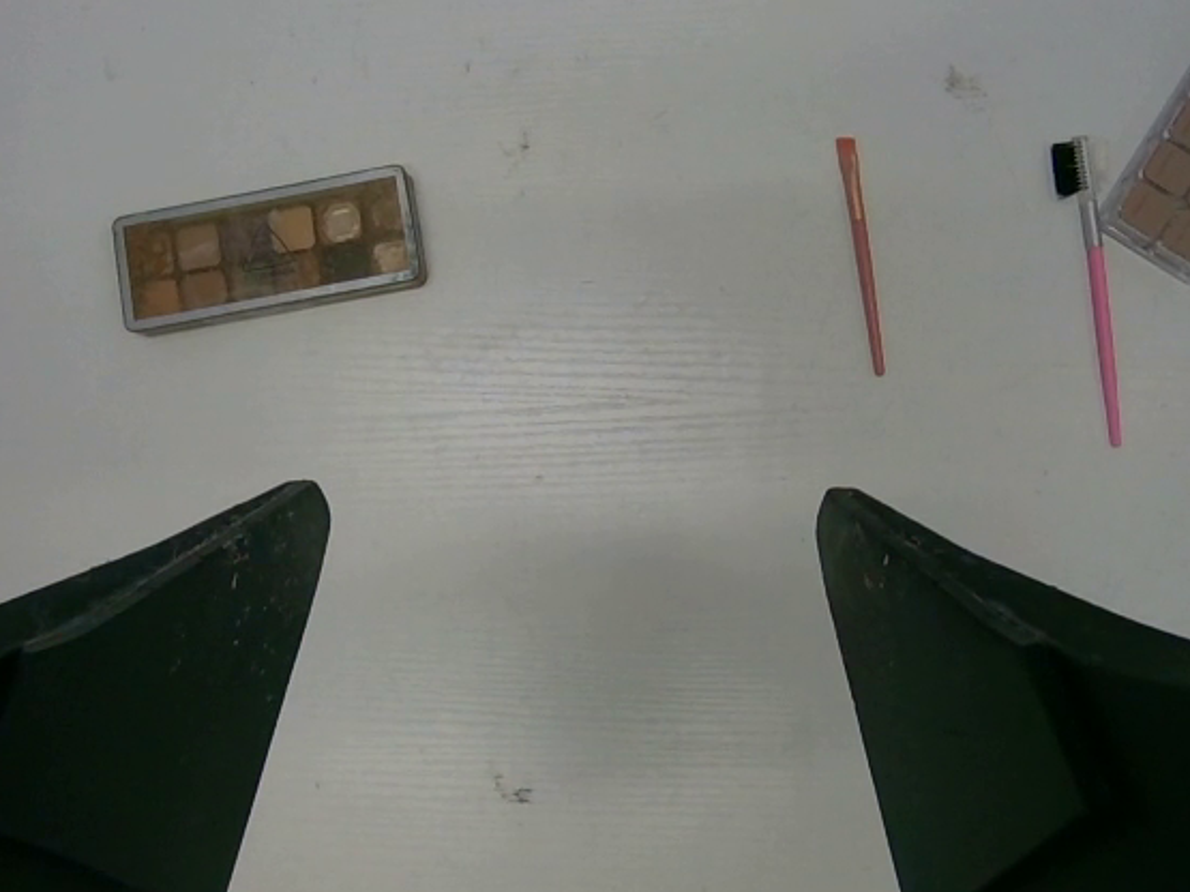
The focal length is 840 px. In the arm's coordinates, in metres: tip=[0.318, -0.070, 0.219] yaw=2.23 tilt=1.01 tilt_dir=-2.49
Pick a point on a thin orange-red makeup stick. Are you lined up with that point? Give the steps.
Thin orange-red makeup stick: pixel (848, 146)
Where the gripper would land, going straight down: (591, 508)
Error right in the image ≈ 0.110 m
Error up in the image ≈ 0.154 m
Image right, in the arm's axes = (cos(yaw), sin(yaw)) = (cos(2.23), sin(2.23)) = (-0.612, 0.790)
Image up, in the arm's axes = (-sin(yaw), cos(yaw)) = (-0.790, -0.612)
Move = error right × image right + error up × image up = 0.110 × (-0.612, 0.790) + 0.154 × (-0.790, -0.612) = (-0.189, -0.007) m
Goal = tip + move = (0.318, -0.070) + (-0.189, -0.007) = (0.129, -0.077) m
Distance to move = √((-0.189)² + (-0.007)²) = 0.189 m
Lined up (within 0.02 m)? 0.189 ≥ 0.02, so no
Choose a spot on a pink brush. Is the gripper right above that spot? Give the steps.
Pink brush: pixel (1071, 161)
Where the gripper would land, going straight down: (591, 508)
Error right in the image ≈ 0.205 m
Error up in the image ≈ 0.146 m
Image right, in the arm's axes = (cos(yaw), sin(yaw)) = (cos(2.23), sin(2.23)) = (-0.612, 0.790)
Image up, in the arm's axes = (-sin(yaw), cos(yaw)) = (-0.790, -0.612)
Move = error right × image right + error up × image up = 0.205 × (-0.612, 0.790) + 0.146 × (-0.790, -0.612) = (-0.241, 0.073) m
Goal = tip + move = (0.318, -0.070) + (-0.241, 0.073) = (0.077, 0.003) m
Distance to move = √((-0.241)² + 0.073²) = 0.252 m
Lined up (within 0.02 m)? 0.252 ≥ 0.02, so no
